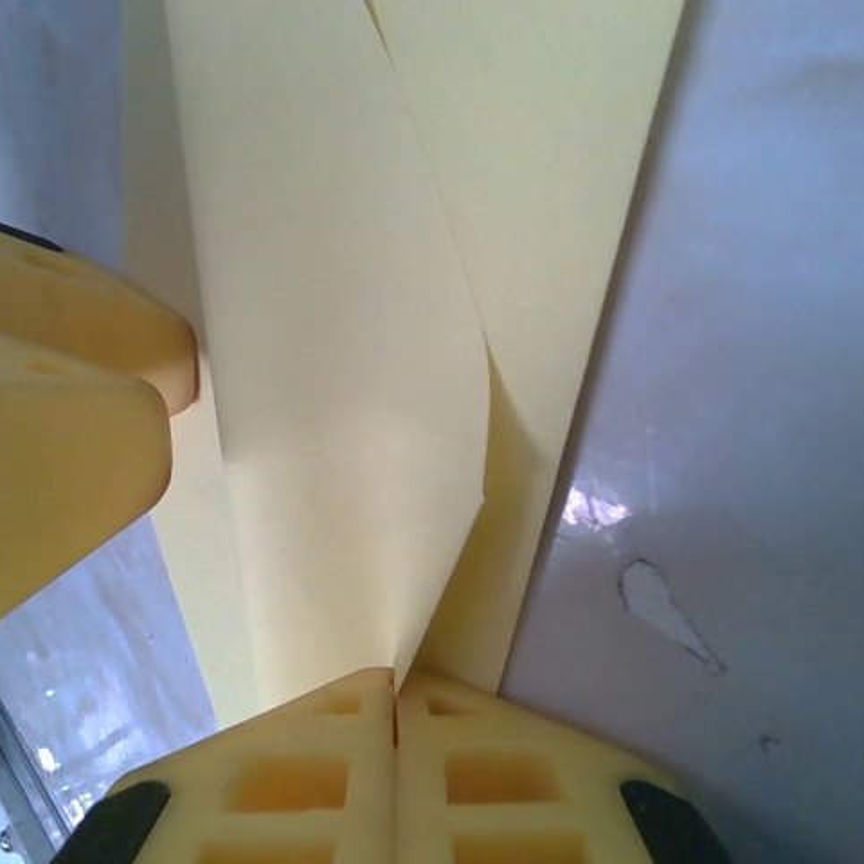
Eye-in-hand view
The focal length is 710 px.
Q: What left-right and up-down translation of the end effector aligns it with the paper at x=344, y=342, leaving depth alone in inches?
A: 0.2 to the left and 1.7 up
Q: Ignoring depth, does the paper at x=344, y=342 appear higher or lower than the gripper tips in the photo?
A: higher
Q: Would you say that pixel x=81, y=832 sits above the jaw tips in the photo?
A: no
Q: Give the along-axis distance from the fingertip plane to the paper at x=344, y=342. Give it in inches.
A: 0.7
